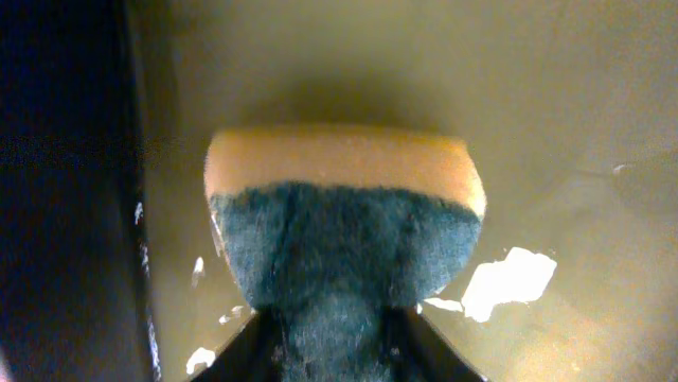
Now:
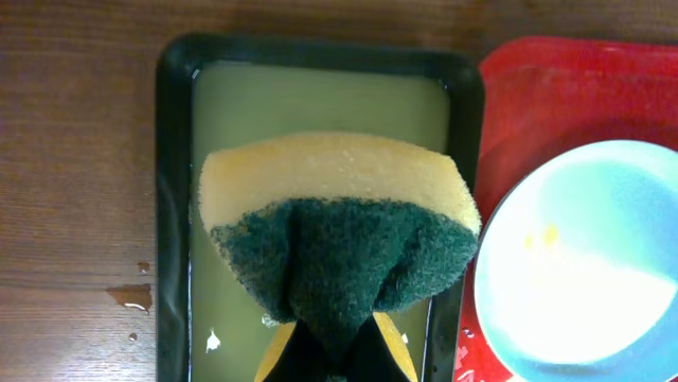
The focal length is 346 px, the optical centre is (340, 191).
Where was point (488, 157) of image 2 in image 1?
out of view
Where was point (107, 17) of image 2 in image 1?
out of view
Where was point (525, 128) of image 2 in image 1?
out of view
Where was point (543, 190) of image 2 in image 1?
out of view
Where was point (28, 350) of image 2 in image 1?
out of view
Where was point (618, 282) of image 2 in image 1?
out of view
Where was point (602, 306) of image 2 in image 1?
out of view
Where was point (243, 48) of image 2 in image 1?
out of view
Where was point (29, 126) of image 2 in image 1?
out of view
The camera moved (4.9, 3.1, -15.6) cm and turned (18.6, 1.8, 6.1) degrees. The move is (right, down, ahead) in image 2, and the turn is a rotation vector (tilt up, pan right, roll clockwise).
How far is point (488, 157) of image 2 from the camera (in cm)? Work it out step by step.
In image 1: out of view, so can't triangulate
Estimated depth ≈ 24.3 cm
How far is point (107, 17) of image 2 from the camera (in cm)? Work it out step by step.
In image 1: out of view, so can't triangulate
Estimated depth ≈ 22.4 cm
